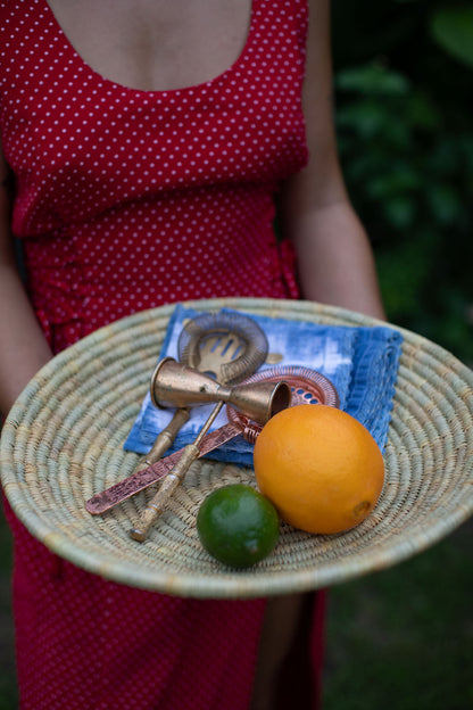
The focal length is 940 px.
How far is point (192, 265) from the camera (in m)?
0.743
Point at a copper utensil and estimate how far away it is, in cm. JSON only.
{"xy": [235, 427], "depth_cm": 63.1}
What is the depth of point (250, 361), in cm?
68.8
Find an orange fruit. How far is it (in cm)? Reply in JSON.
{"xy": [318, 468], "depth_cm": 55.1}
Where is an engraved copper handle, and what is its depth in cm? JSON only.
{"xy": [163, 469], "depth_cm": 60.4}
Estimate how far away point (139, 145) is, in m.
0.673
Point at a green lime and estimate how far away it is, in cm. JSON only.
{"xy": [238, 525], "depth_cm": 53.6}
